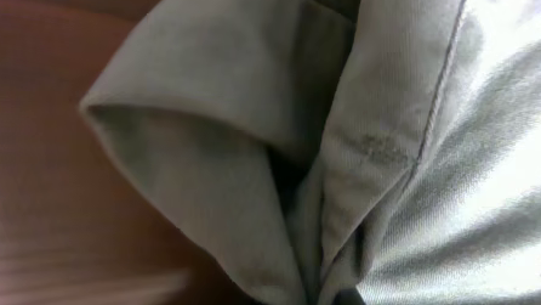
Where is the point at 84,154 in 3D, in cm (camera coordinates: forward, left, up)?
(9.2, 4.2, -0.1)

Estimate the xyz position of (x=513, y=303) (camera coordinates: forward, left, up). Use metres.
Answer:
(0.124, -0.082, -0.051)

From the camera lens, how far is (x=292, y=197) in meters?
0.10

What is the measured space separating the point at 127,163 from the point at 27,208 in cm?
2.5

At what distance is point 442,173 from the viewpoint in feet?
0.35

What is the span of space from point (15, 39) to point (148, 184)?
0.04m

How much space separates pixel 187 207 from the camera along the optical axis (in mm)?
92

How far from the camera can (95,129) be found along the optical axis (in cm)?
8.7

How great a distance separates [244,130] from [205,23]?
0.03 metres

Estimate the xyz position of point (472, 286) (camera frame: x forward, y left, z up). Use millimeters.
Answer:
(118, -64, -42)

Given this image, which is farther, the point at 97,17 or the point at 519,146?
the point at 519,146

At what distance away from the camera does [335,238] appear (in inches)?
3.69

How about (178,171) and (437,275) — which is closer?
(178,171)

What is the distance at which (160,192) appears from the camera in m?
0.09

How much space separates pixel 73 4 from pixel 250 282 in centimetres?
7.0

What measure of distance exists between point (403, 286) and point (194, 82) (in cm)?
8.1

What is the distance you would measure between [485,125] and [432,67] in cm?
2.8

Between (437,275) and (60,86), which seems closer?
(60,86)

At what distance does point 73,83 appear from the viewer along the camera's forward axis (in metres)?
0.09

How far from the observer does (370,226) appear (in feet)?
0.32

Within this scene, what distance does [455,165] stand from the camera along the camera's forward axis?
108 millimetres
